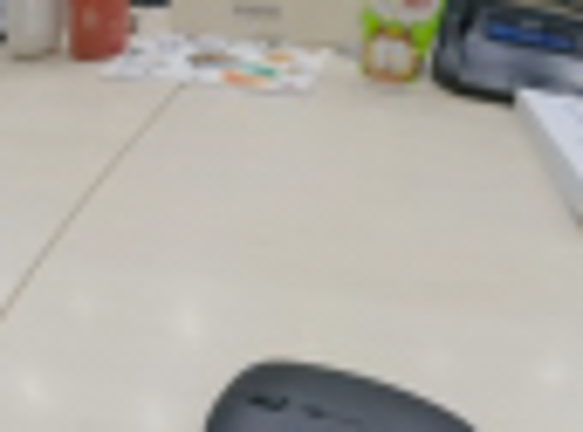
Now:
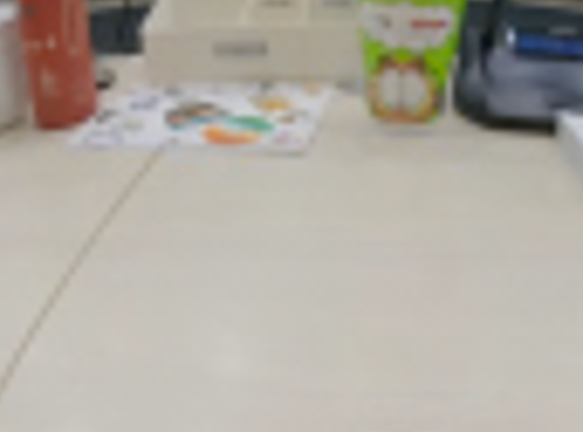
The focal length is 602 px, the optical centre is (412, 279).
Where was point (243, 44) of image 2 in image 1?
[259, 6]
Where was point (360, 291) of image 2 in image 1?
[347, 195]
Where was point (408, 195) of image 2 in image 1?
[388, 135]
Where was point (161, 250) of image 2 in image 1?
[189, 154]
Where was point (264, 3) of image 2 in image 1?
out of view
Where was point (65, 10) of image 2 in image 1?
out of view
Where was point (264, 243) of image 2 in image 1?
[273, 156]
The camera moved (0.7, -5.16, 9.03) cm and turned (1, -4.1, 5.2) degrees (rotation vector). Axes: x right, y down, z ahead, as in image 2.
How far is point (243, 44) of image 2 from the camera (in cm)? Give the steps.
In image 1: (259, 6)
Lens distortion: too large to triangulate
Estimated depth ≈ 51.4 cm
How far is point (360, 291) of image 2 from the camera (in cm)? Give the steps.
In image 1: (347, 195)
Lens distortion: small
Without the rotation = (347, 195) rotated by (-1, 4.1, -5.2) degrees = (384, 210)
Disparity in y = 210 - 291 = -81 px
Pixels from centre = 210 - 279 = -69 px
Depth = (focal length × move down - pixels from centre × move ahead) / disparity = (602 × (-5.16) - (-69) × 9.03) / (-81) = (-3106.32 - (-623.07)) / (-81) = -2483.25 / (-81) = 30.7 cm
